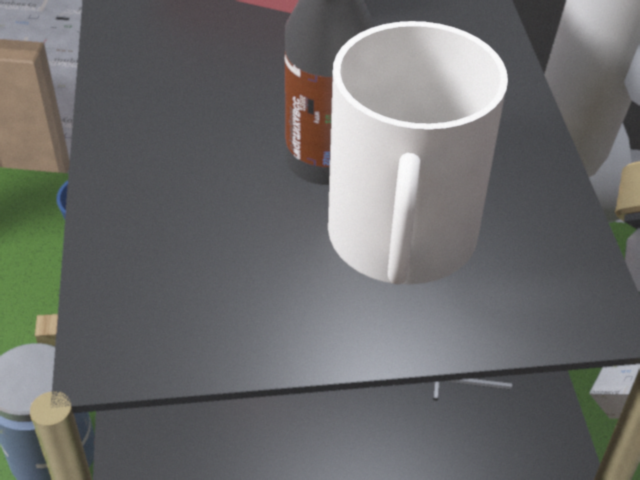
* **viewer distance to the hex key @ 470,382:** 26.8 inches
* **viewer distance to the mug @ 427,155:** 19.5 inches
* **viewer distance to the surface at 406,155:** 19.4 inches
